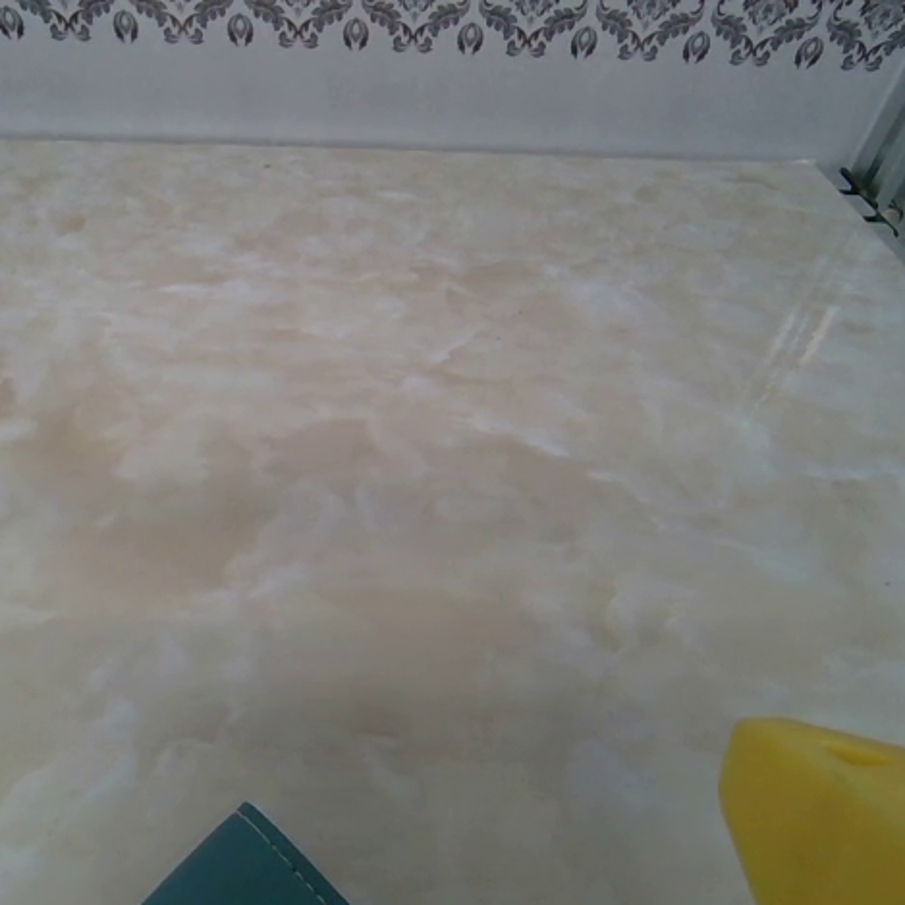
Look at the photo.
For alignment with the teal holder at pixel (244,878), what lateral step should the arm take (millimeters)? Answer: left: 20
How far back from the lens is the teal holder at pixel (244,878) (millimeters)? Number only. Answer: 143
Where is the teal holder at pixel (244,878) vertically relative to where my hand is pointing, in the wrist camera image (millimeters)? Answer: down: 60
